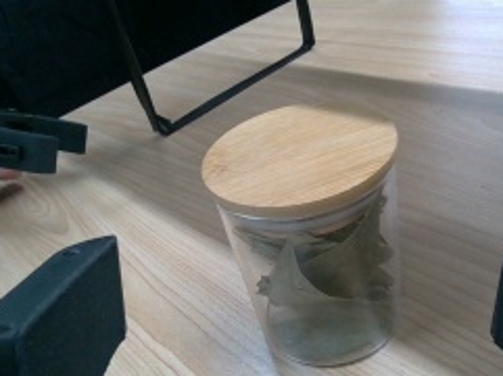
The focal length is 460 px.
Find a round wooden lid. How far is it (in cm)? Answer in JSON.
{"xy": [301, 159], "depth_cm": 14.7}
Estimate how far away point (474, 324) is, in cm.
18.5
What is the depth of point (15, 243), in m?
0.312
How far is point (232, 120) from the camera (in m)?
0.385
